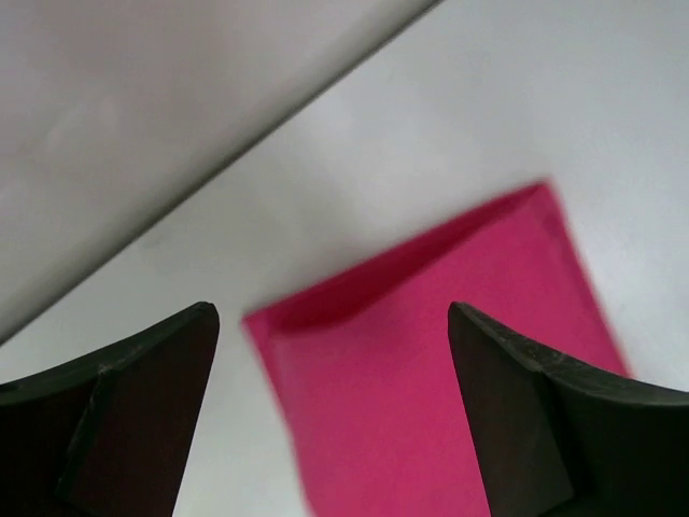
<question>What is the distance between the camera and the point at (143, 169)?
A) 1043 mm
B) 264 mm
C) 417 mm
D) 660 mm</question>
<answer>B)</answer>
<question>What distance separates the point at (514, 317) from the camera?
A) 247 mm
B) 406 mm
C) 667 mm</question>
<answer>A)</answer>
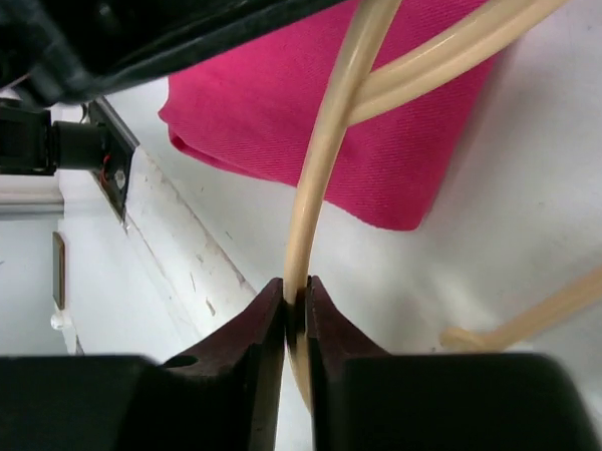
<question>What is the distance between the camera and the point at (263, 361)?
A) 24 mm
B) 86 mm
C) 13 mm
D) 45 mm</question>
<answer>B)</answer>
<question>What distance separates the point at (19, 8) from the camera?
A) 61 mm
B) 142 mm
C) 40 mm
D) 93 mm</question>
<answer>A)</answer>
